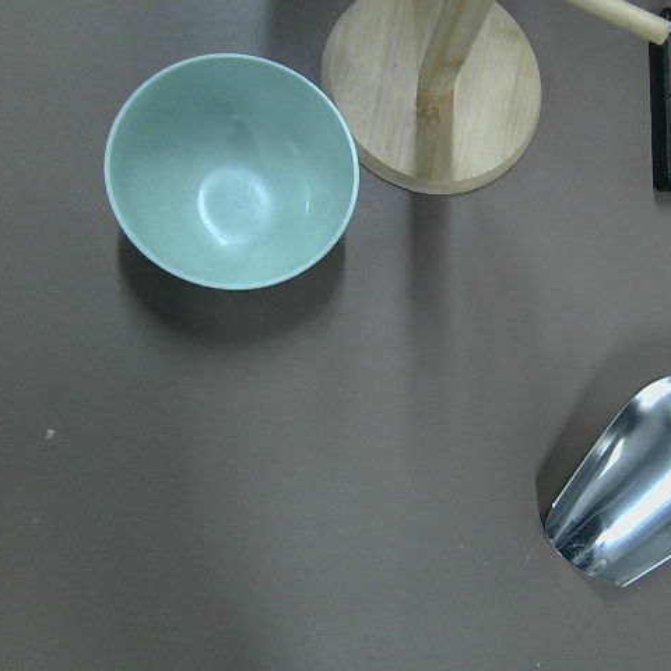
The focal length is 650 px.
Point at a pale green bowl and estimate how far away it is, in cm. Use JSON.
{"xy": [232, 164], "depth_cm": 39.8}
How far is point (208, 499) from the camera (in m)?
0.380
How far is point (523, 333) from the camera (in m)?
0.428
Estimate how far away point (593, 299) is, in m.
0.440
